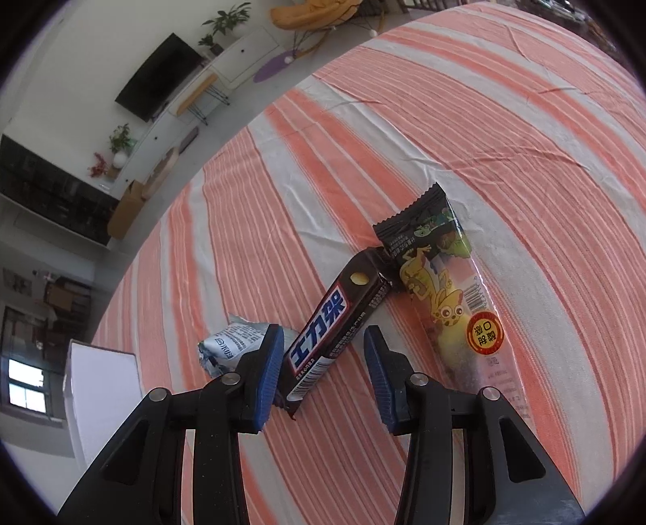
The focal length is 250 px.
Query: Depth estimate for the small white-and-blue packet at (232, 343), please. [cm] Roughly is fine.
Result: 12 centimetres.
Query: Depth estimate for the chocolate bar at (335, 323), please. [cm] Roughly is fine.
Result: 12 centimetres.
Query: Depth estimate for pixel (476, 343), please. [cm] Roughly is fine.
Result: 9 centimetres.
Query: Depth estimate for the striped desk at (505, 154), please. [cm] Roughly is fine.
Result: 11 centimetres.
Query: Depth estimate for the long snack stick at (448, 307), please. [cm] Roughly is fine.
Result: 10 centimetres.
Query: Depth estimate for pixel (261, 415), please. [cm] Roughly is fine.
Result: 7 centimetres.
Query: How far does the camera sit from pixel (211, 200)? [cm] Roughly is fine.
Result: I'd estimate 25 centimetres.
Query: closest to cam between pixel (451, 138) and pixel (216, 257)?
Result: Pixel (451, 138), I think.
